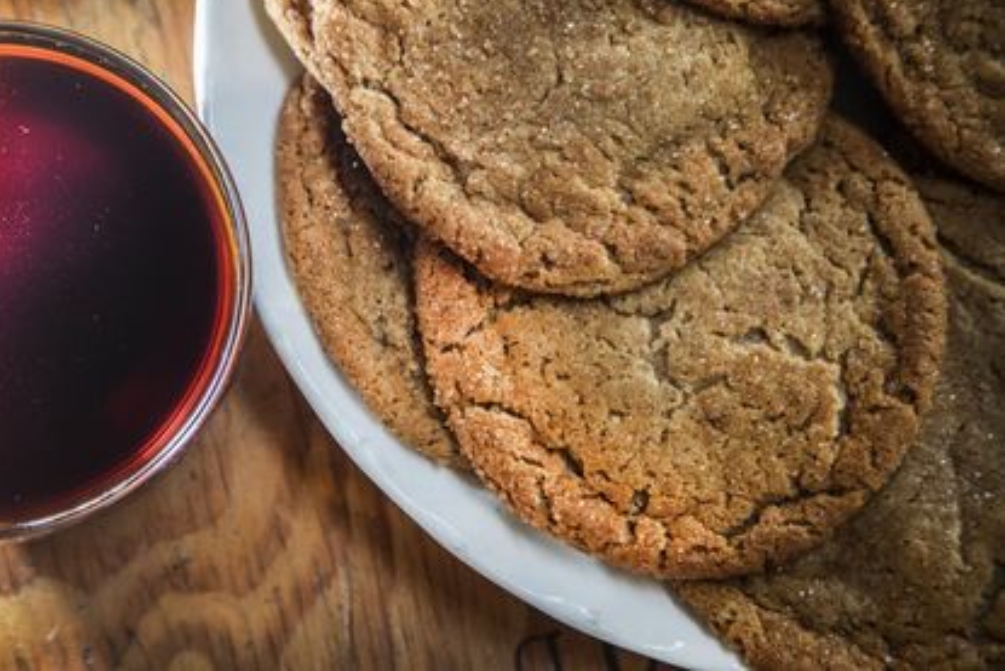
### How far back from the lens is the spot at pixel 843,195?
0.367 meters

### In the actual world, the spot at pixel 969,141 is how far from the spot at pixel 272,548?
0.137 meters

### Work out how far the cookie near 705,379 is from the camera's viewpoint.
0.363 meters

### What is the distance between the camera and the spot at pixel 785,129?
0.360 meters

